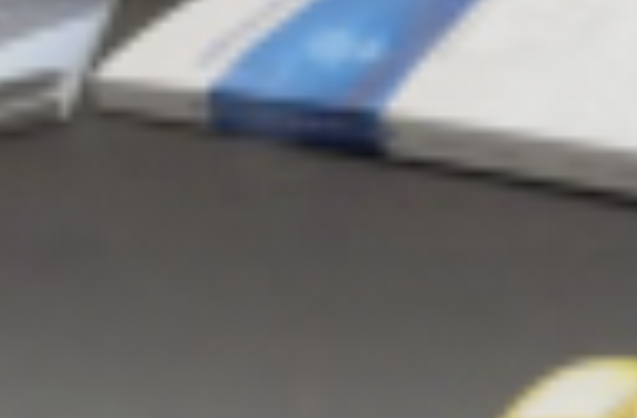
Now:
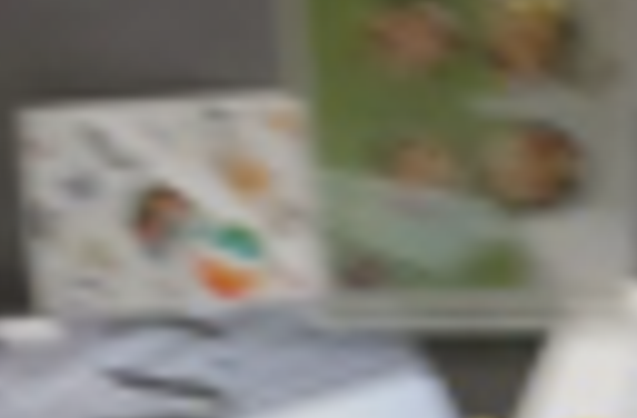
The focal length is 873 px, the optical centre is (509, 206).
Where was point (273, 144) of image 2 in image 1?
out of view
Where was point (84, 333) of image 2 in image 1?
out of view
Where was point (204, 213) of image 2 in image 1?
out of view
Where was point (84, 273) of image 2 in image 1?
out of view
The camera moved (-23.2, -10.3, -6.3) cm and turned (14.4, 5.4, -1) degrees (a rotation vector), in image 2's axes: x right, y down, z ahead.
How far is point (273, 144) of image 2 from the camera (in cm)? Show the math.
In image 1: out of view, so can't triangulate
Depth by eye: about 59.5 cm
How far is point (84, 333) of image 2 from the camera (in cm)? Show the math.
In image 1: out of view, so can't triangulate
Depth by eye: about 53.8 cm
